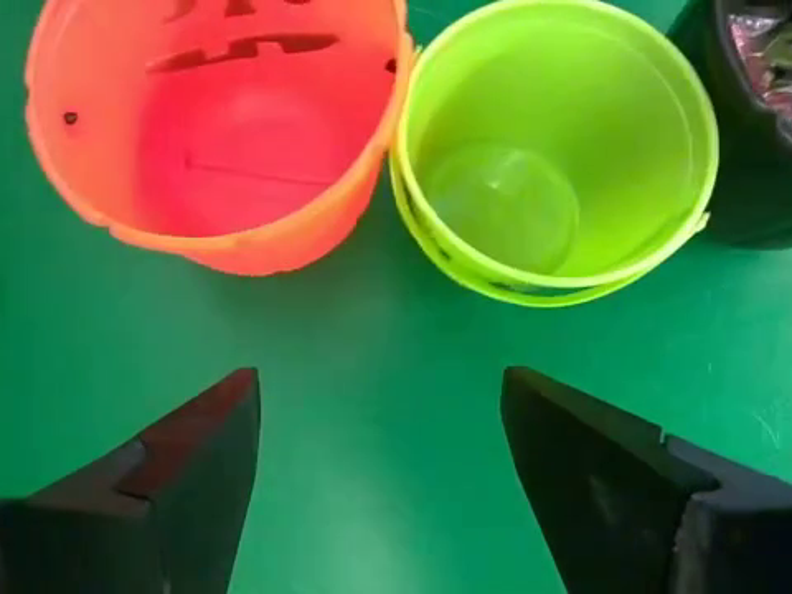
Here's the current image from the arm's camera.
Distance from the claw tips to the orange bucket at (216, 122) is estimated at 311 mm.
